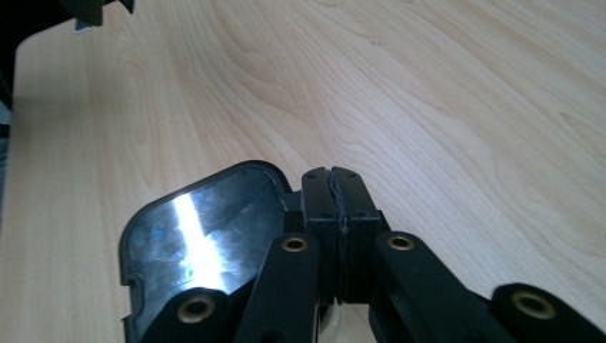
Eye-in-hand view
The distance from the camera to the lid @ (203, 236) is 12.0 centimetres.
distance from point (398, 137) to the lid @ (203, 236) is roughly 16.5 centimetres
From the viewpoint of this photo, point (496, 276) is 17.5 centimetres away.
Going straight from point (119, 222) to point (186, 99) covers 12.5 centimetres.
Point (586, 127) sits 21.1 centimetres from the camera.
